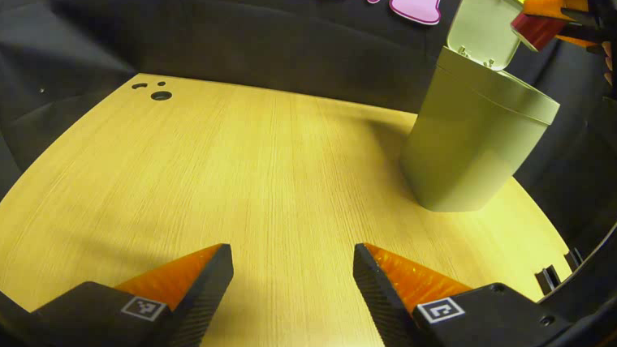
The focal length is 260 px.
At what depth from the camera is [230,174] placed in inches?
15.93

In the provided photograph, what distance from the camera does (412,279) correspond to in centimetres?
11.0

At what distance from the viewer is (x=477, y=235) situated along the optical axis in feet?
1.331

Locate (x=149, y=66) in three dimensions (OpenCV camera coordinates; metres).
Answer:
(-0.423, -0.309, 0.541)

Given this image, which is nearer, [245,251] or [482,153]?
[245,251]

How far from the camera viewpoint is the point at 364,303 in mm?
278

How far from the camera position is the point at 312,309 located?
0.860 feet

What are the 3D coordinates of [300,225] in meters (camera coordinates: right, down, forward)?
(-0.010, 0.084, 0.361)

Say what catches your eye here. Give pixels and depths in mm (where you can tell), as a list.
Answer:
- wooden table (232, 175): 405 mm
- pale green garbage bin (475, 143): 332 mm
- can (532, 31)

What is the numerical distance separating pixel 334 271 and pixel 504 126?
12.88 inches

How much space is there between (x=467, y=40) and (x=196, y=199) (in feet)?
1.904

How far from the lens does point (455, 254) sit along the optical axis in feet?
1.194

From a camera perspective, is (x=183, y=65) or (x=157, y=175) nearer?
(x=157, y=175)

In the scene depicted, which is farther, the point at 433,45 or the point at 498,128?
the point at 433,45

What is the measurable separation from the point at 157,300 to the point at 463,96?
1.421 ft

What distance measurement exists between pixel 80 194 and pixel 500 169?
26.32 inches

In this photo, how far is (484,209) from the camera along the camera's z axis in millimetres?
472

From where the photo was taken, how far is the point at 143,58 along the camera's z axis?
0.516 metres
